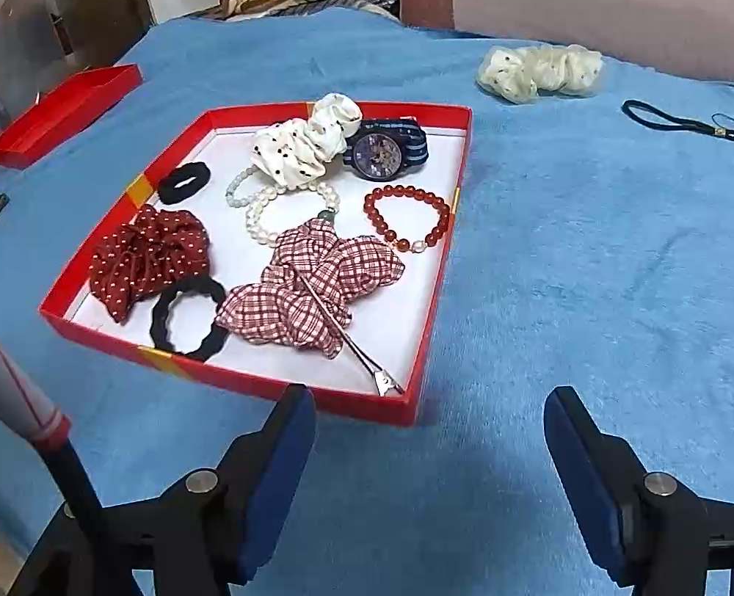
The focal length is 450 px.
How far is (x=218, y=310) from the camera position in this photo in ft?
0.849

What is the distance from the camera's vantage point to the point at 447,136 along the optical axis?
0.353m

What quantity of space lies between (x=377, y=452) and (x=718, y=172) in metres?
0.349

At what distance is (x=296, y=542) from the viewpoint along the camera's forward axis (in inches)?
7.11

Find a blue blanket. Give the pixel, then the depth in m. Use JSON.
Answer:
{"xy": [693, 282], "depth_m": 0.231}

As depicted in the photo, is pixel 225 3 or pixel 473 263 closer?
pixel 473 263

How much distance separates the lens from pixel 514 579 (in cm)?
15.3

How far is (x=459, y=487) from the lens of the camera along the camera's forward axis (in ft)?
0.606

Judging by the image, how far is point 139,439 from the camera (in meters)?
0.223

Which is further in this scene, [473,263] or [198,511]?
[473,263]

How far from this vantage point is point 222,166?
0.373 meters

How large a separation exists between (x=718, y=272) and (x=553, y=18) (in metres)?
0.450

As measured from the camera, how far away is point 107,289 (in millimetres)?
267

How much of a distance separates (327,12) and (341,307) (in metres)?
0.560

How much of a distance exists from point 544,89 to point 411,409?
34.5cm

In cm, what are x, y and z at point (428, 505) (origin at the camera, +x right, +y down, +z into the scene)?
(2.4, 9.1, 18.2)

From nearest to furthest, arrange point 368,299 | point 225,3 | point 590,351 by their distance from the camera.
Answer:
point 590,351 → point 368,299 → point 225,3

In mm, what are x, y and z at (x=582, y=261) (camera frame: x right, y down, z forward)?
(133, -22, 257)
